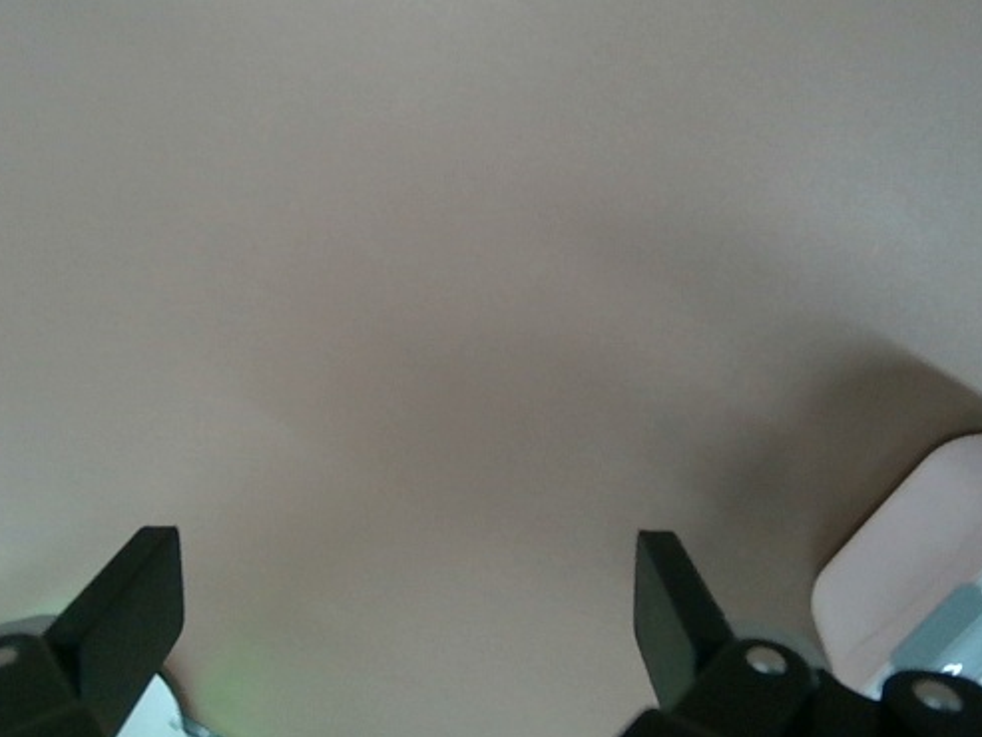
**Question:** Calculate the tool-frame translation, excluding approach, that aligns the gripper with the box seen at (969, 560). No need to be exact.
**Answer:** Right 29 centimetres, then down 11 centimetres.

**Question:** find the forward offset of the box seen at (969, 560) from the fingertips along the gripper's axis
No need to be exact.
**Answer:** 25 centimetres.

